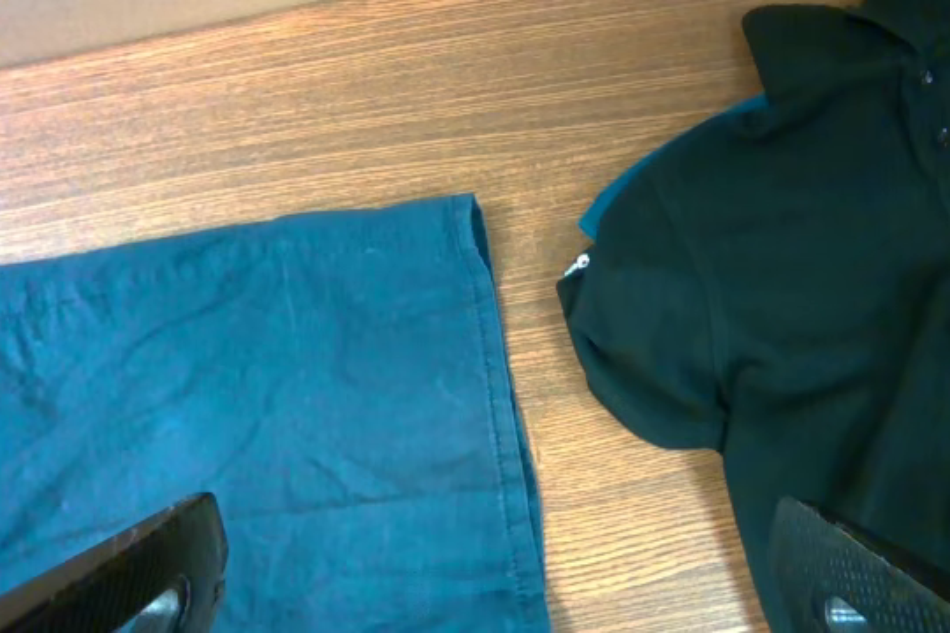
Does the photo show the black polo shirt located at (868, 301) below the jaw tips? No.
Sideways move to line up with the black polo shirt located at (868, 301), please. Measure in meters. Something like 0.191 m to the right.
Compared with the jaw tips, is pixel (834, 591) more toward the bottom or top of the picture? Pixel (834, 591) is nearer the bottom of the picture than the jaw tips.
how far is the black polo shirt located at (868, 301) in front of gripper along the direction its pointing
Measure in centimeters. 20.9 cm forward.
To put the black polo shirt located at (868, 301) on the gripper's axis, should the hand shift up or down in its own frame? It's down.
